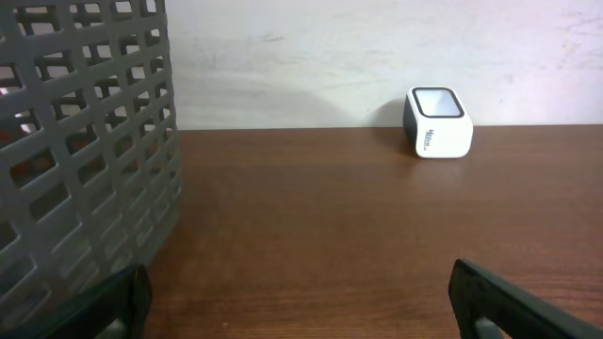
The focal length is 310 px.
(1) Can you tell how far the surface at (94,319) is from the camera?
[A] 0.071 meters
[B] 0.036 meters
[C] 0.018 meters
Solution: A
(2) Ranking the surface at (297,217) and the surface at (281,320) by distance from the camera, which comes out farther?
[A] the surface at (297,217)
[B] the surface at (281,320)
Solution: A
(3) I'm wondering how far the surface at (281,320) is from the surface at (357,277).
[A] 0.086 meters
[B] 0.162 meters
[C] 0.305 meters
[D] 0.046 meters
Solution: A
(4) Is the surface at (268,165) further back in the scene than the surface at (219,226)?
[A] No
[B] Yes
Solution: B
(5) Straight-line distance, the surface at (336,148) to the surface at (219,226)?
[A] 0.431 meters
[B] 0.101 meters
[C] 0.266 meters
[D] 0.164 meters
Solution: C
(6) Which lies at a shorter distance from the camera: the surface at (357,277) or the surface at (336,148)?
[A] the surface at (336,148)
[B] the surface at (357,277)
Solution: B
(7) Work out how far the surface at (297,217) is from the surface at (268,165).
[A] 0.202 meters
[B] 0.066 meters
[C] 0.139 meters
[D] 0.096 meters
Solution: C
